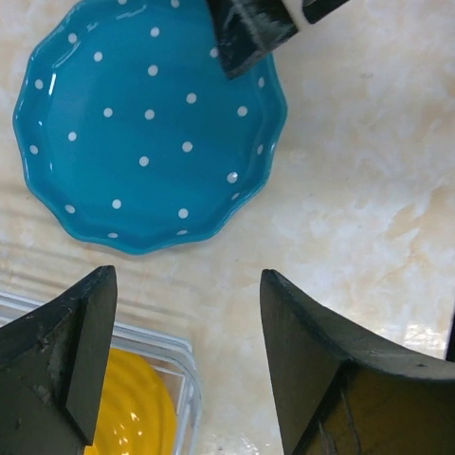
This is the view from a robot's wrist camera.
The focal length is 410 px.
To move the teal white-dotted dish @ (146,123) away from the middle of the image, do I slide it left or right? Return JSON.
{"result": "left"}
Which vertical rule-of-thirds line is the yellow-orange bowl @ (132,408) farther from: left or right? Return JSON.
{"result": "right"}
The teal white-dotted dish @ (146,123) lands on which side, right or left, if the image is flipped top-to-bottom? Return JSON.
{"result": "left"}
